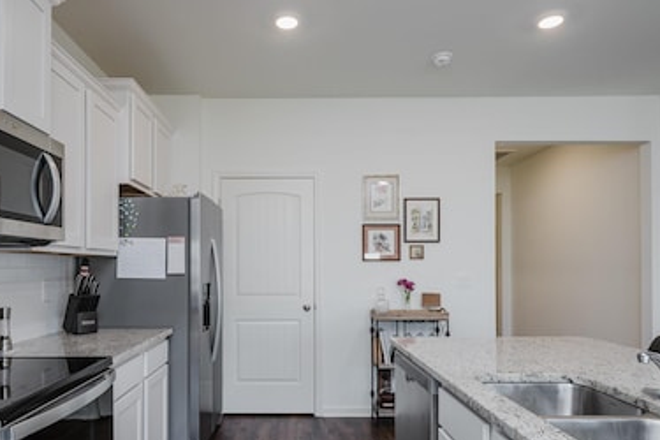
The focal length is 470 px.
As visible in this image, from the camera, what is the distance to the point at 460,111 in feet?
13.9

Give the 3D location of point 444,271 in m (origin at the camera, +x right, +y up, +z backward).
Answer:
(0.99, -0.47, -4.11)

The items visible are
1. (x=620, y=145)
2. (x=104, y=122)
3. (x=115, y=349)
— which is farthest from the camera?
(x=620, y=145)

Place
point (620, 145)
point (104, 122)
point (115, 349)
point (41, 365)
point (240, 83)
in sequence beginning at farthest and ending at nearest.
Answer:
1. point (620, 145)
2. point (240, 83)
3. point (104, 122)
4. point (115, 349)
5. point (41, 365)

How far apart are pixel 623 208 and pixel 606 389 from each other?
368cm

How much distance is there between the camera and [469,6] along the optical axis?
281 centimetres

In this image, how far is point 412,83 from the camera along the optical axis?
389cm

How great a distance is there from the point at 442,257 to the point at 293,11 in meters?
2.34

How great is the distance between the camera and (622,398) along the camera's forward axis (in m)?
1.44

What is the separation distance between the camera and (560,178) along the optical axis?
5647 mm

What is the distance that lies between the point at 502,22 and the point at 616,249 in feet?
9.30

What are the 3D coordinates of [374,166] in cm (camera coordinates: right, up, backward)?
(37, 45, -416)

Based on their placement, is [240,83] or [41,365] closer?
[41,365]

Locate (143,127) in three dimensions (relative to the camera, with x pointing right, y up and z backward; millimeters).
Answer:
(-1257, 605, -3164)

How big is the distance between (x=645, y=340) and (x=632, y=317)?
0.79 feet

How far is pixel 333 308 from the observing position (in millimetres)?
4007

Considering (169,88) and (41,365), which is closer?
(41,365)

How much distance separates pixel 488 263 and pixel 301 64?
89.5 inches

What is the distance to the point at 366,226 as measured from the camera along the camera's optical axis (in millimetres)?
4098

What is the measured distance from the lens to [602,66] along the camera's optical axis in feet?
12.0

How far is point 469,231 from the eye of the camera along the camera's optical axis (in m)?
4.16

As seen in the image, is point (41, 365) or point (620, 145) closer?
point (41, 365)

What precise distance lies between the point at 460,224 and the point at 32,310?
3261 millimetres
